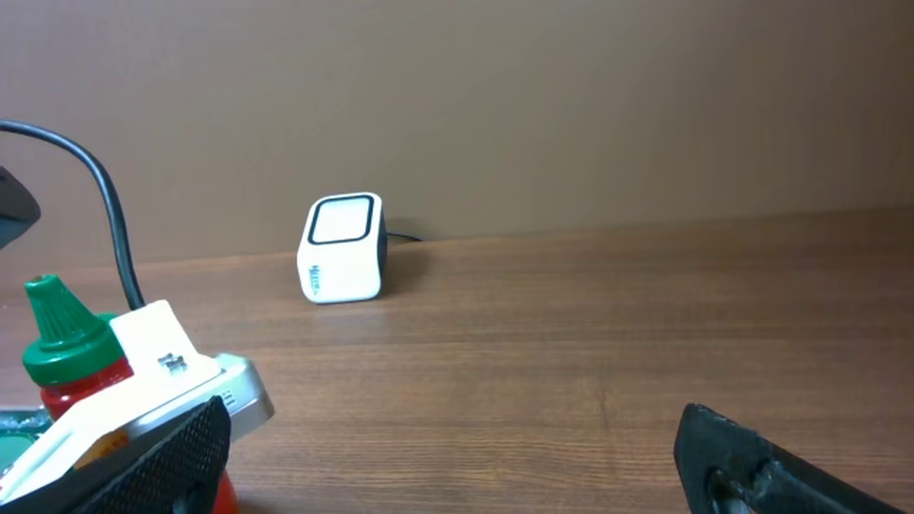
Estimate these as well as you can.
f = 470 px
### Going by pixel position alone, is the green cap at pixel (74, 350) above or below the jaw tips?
above

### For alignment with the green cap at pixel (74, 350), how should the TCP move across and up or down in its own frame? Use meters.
left by 0.17, down by 0.05

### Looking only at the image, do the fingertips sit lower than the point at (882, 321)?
yes

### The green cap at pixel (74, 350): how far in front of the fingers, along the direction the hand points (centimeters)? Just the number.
9

